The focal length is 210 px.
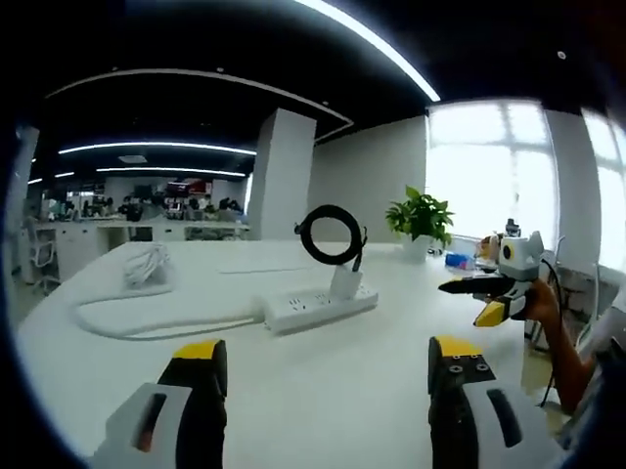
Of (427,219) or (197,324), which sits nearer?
(197,324)

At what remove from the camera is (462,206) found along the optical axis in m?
1.94

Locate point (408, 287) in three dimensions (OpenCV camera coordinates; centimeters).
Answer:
(21.7, 10.8, 48.4)

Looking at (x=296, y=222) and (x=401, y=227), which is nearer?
(x=401, y=227)

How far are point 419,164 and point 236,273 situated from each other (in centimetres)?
259.9

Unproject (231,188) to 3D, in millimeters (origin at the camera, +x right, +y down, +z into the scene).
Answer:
(-2361, -1479, 4870)

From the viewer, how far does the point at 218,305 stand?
0.29 metres

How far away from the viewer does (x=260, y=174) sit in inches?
113.73

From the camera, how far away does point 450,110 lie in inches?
73.74

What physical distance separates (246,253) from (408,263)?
2.108 feet

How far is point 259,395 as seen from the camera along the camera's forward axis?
0.438 ft

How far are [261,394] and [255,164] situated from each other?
340.5cm

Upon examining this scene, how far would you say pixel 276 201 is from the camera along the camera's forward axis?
289.0cm

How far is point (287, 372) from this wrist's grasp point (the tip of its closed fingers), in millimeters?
91

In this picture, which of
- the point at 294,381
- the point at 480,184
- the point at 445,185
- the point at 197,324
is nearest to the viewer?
the point at 294,381

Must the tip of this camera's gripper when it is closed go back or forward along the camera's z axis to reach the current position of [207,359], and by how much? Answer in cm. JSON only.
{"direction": "back", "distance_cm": 4.8}

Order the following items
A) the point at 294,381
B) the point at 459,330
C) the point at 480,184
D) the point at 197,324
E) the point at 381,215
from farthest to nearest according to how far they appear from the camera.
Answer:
the point at 381,215, the point at 480,184, the point at 459,330, the point at 197,324, the point at 294,381

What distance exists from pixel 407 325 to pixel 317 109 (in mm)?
3374

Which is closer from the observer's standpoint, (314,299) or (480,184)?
(314,299)

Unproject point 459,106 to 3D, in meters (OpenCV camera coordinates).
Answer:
(1.747, -1.777, 1.755)

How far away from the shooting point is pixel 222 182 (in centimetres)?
473.6

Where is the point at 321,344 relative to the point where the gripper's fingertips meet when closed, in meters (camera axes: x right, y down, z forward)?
(0.001, 0.067, 0.102)

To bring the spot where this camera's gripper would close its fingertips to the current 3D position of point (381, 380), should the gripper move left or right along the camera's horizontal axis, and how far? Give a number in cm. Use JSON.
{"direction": "right", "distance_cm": 6.1}

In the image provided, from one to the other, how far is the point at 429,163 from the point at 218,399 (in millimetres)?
2809

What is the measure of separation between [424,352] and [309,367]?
14.4 centimetres

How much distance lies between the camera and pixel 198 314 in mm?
246

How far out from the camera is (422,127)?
2230 millimetres
